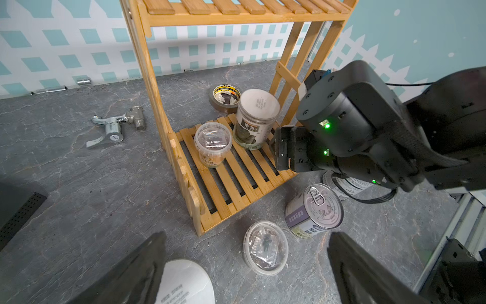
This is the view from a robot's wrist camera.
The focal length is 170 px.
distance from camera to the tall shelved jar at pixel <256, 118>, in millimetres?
316 mm from the camera.

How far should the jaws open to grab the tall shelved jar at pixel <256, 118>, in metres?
roughly 0.077 m

